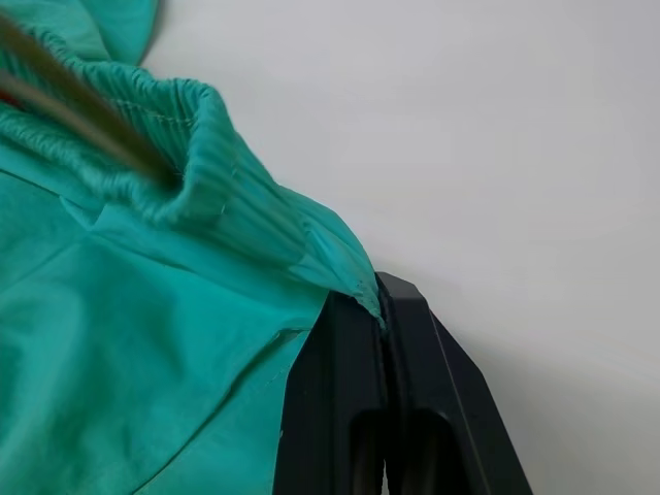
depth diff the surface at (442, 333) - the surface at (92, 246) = -55 millimetres
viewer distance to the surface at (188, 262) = 106 millimetres
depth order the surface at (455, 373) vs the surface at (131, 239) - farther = The surface at (131, 239)
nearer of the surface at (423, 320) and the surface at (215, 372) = The surface at (423, 320)
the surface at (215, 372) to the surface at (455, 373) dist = 62 millimetres
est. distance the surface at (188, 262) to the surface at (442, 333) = 68 millimetres
